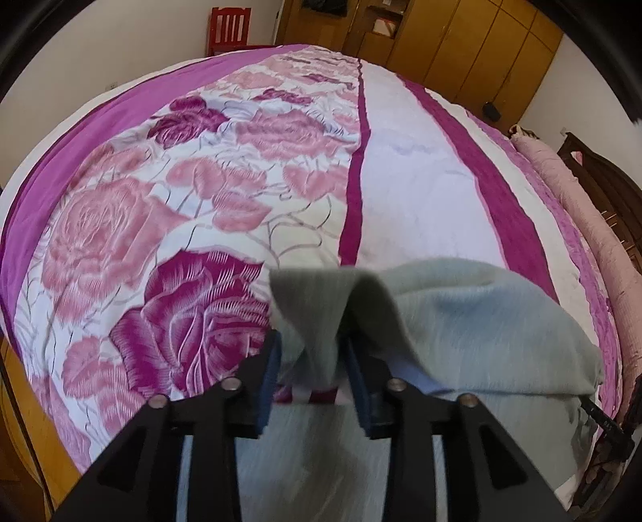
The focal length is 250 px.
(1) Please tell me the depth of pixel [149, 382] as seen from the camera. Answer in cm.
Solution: 11.7 cm
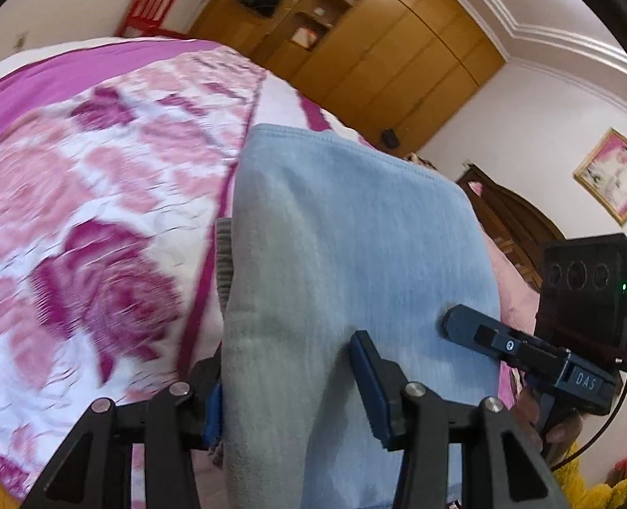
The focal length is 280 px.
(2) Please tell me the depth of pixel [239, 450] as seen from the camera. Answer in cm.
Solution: 7.2 cm
